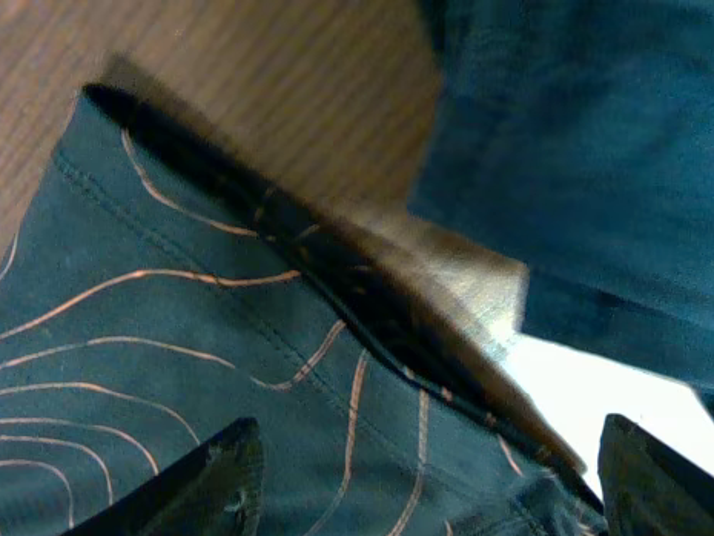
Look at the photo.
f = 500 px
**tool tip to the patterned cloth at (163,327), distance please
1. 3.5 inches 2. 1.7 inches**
1

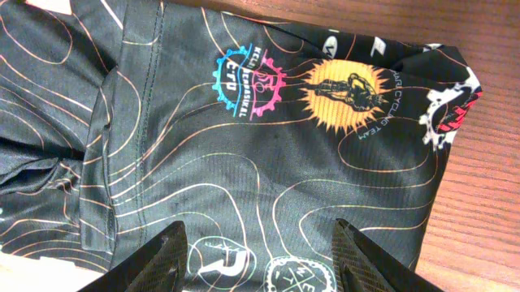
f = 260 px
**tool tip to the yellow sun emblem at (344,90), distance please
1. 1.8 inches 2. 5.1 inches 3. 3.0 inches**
3

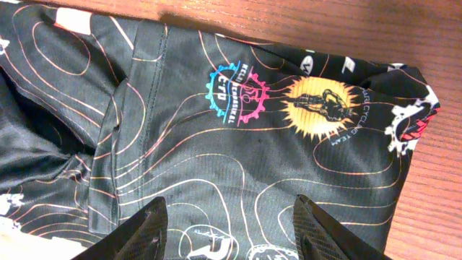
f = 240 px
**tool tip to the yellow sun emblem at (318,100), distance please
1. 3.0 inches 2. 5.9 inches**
1

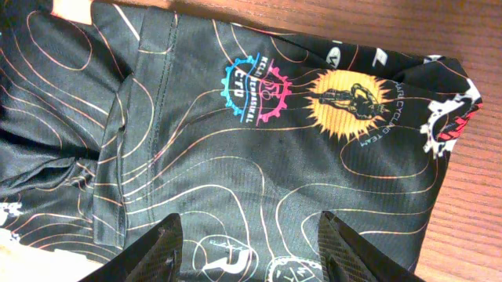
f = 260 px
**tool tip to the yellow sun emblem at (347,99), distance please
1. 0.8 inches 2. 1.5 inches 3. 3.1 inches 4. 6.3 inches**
3

